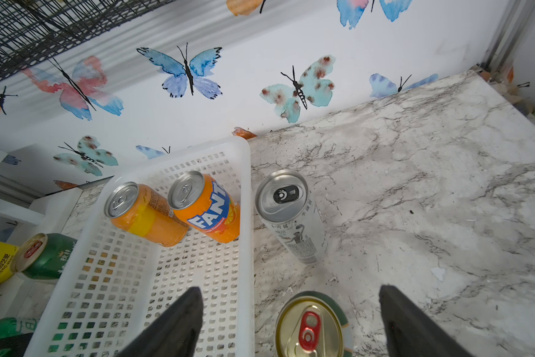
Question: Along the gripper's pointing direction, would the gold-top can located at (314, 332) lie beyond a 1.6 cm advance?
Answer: Yes

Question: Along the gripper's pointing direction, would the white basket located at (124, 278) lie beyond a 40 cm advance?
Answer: No

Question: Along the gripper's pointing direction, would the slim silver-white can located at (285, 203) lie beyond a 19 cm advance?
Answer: No

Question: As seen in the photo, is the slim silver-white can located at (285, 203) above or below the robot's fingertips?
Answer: Above

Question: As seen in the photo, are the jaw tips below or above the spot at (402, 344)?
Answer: Above

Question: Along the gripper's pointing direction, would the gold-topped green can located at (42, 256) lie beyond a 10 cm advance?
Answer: Yes

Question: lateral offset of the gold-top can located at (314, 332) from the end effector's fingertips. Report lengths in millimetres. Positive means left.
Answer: -21

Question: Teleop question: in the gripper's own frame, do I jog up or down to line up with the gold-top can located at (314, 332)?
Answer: down

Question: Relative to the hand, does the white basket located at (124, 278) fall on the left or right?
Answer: left

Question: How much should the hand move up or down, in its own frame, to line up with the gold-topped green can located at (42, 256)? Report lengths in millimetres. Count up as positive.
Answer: -125

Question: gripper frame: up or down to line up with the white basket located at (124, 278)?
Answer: down

